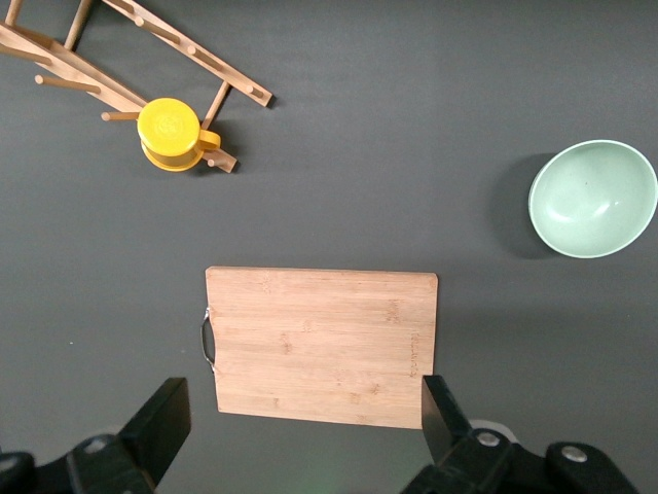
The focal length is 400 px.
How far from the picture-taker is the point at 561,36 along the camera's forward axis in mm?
464

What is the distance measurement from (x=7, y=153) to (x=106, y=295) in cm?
25.6

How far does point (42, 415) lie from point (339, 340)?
22.08 inches

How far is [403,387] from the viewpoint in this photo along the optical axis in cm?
57.5

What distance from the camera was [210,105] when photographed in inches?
21.18

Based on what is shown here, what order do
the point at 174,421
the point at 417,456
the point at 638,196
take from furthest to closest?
1. the point at 417,456
2. the point at 638,196
3. the point at 174,421

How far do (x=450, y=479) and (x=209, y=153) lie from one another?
1.682 ft

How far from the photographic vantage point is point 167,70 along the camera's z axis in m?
0.536

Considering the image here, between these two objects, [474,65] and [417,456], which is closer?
[474,65]

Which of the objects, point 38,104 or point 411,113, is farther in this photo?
point 38,104

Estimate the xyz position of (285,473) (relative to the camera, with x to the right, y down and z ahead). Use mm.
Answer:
(-77, 366, 652)

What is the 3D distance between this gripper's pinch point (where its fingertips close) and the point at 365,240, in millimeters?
397

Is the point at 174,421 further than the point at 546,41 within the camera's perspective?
No

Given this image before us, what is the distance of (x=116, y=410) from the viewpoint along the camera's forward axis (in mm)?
674

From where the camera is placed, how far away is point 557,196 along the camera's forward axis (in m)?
0.498

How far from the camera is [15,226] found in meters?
0.622

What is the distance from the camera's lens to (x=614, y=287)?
0.518 m

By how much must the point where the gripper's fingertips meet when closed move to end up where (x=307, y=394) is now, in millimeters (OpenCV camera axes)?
(-27, 155, 438)

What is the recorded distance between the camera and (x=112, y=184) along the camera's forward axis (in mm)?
584

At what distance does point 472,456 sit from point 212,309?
541mm

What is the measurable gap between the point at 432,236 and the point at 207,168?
0.326m

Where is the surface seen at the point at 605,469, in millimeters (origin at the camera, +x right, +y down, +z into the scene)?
(63, 51, 92)

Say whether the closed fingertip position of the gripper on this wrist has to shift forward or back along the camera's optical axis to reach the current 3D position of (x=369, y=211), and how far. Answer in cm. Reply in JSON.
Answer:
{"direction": "forward", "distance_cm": 37.6}

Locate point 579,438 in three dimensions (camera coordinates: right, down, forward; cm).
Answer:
(35.7, 27.1, 57.0)

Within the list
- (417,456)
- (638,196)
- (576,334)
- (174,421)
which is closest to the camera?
(174,421)

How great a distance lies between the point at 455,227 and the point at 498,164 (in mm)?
96

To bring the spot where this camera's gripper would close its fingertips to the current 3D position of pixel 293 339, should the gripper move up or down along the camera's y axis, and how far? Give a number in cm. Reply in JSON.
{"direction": "down", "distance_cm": 6.7}
